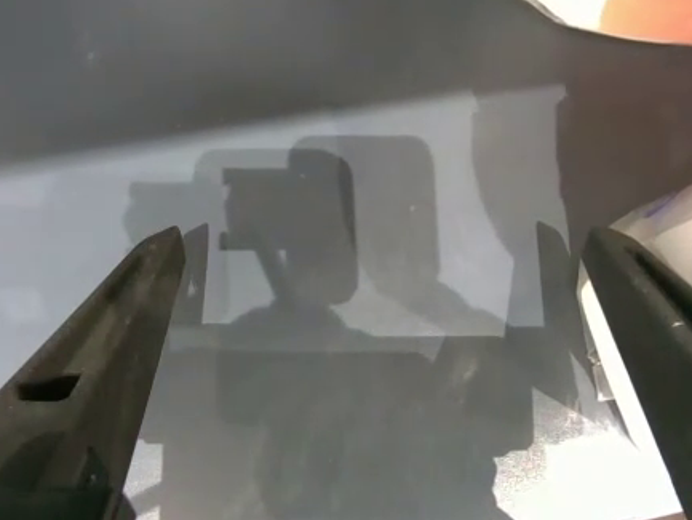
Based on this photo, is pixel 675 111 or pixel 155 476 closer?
pixel 155 476

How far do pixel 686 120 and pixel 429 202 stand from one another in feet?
0.312

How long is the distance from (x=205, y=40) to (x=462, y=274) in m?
0.124

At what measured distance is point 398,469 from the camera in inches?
5.66

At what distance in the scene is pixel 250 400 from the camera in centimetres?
14.9

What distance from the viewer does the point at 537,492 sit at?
5.60 inches

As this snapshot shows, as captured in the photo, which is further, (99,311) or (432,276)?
(432,276)

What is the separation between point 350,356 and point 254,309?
3.2cm

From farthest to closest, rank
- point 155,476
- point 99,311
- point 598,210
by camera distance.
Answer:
1. point 598,210
2. point 155,476
3. point 99,311

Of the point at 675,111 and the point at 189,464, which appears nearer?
the point at 189,464

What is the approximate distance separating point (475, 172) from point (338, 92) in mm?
55

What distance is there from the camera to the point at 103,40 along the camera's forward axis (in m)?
0.190

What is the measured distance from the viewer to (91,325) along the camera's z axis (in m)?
0.092

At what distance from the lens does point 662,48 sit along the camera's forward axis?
0.185 metres

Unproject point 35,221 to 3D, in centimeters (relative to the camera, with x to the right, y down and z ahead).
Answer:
(-9.9, -1.2, 16.6)

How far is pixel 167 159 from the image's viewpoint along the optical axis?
174 millimetres

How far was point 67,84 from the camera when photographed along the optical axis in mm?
183

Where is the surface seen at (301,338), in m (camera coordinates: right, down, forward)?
(-0.013, 0.023, 0.155)

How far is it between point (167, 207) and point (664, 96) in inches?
6.81

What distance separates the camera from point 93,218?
16.6 centimetres

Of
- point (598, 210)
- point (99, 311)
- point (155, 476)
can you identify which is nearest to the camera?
point (99, 311)

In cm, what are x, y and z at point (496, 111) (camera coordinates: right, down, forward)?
(5.1, -5.1, 17.8)
